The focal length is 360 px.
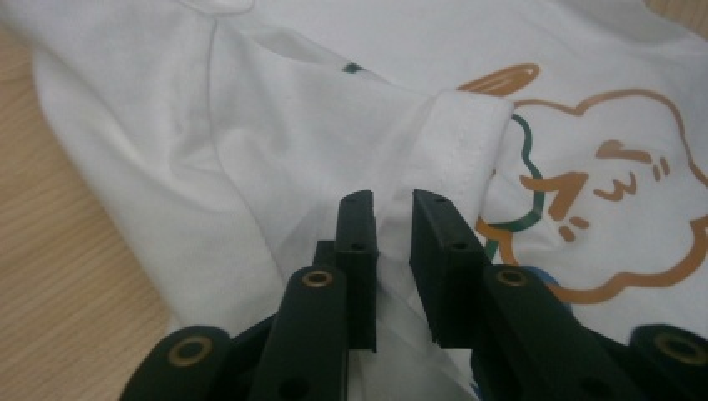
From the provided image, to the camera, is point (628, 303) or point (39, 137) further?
point (39, 137)

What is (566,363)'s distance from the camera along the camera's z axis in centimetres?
4.8

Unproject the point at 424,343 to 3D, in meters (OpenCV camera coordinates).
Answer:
(0.017, 0.034, 0.086)

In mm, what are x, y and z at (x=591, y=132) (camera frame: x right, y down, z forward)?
(95, -27, 144)

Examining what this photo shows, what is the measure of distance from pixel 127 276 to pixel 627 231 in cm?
15.5

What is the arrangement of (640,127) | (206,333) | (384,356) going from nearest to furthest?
(206,333), (384,356), (640,127)

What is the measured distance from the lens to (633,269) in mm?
104

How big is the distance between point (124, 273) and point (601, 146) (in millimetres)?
179

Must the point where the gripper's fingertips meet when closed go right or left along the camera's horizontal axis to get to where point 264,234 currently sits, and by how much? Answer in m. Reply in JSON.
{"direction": "left", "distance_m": 0.034}

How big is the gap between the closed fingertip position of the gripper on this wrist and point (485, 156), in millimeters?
39

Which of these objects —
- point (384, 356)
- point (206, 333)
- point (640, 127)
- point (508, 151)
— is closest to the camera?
point (206, 333)

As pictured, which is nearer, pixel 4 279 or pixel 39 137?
pixel 4 279

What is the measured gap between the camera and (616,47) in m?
0.17

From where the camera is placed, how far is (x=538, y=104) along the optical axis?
0.15 m

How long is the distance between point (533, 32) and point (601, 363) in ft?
0.56

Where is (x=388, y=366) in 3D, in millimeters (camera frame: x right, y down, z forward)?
(8, 39, 85)

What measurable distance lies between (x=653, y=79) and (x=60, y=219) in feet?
0.81

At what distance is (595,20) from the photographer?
7.10 inches

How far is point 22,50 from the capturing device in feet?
0.50

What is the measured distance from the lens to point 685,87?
0.16m

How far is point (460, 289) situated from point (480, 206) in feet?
0.14

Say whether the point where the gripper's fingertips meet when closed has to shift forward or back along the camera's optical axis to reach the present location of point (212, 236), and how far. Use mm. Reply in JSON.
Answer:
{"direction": "back", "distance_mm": 20}

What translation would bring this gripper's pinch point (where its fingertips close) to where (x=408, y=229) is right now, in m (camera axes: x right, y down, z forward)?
(0.006, 0.001, -0.011)

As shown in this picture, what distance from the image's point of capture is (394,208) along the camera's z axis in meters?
0.11

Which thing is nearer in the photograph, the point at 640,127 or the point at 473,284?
the point at 473,284

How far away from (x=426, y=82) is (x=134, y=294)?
0.13 m

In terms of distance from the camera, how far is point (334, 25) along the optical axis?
17.0 cm
